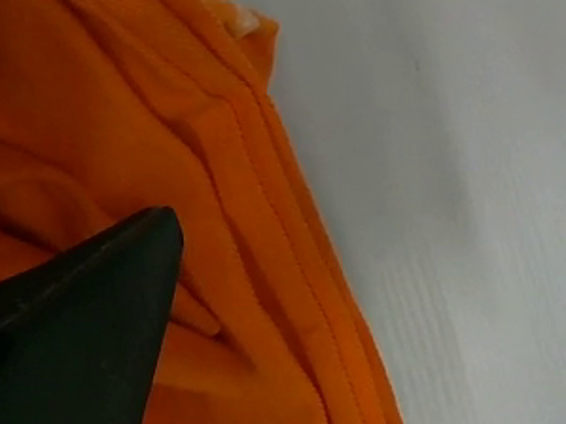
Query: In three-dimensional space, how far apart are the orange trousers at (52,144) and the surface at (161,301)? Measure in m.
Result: 0.093 metres.
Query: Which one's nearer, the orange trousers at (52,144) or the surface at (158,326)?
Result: The surface at (158,326).
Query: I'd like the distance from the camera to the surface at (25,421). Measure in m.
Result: 0.097 metres.
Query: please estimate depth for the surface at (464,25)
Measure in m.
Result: 0.404 metres.
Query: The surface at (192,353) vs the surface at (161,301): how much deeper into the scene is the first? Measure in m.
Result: 0.103 metres.
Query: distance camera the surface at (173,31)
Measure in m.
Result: 0.193 metres.
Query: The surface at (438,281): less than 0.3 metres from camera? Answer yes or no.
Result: No.
